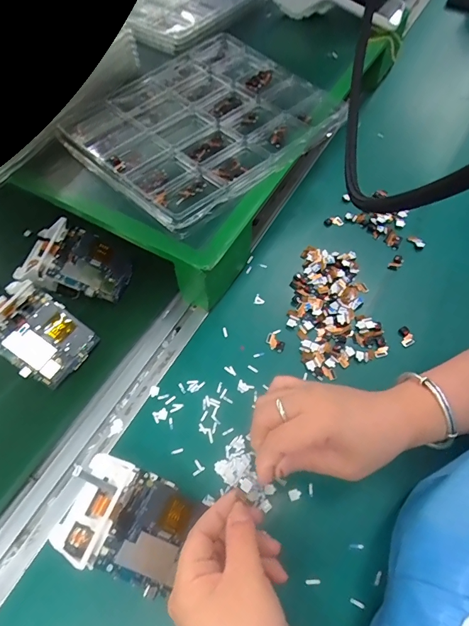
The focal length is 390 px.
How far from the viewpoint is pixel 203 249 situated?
379mm

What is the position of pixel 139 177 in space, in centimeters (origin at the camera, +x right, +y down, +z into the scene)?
(-10.3, -14.7, 42.5)

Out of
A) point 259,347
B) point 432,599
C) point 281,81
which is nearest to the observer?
point 432,599

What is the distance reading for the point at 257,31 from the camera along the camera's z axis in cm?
67.1

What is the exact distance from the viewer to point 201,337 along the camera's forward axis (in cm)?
42.4

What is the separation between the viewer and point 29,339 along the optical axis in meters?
0.386

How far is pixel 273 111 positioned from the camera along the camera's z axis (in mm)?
472

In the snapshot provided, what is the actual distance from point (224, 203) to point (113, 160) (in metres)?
0.137

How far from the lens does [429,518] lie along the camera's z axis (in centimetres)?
25.3

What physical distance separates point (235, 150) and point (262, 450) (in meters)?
0.323

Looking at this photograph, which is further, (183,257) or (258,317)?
(258,317)

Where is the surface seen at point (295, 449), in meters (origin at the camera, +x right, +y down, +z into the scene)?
(0.043, 0.097, 0.277)

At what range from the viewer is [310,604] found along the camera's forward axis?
1.014 ft

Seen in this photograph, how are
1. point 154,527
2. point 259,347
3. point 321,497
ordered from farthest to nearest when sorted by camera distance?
point 259,347, point 321,497, point 154,527

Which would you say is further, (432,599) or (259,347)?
(259,347)

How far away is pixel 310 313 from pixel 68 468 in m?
0.288

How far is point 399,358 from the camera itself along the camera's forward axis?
0.416 m

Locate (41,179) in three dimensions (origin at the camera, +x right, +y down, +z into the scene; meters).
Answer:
(-0.222, -0.154, 0.451)

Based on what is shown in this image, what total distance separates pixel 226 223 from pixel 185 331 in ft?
0.419

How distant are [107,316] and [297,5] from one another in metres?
0.574

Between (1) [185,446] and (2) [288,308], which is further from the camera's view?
(2) [288,308]

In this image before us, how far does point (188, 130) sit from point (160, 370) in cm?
28.9

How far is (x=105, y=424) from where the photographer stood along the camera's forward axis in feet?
1.274
